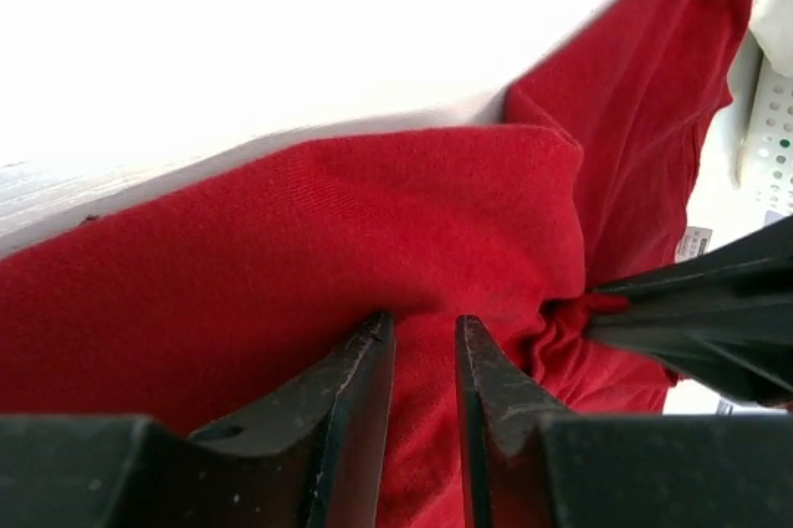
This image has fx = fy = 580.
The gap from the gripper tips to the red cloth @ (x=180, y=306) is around 0.064 m.
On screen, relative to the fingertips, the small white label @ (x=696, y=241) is higher.
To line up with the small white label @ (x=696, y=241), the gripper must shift right.
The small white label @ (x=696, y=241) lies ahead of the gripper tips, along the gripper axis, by 0.172 m.
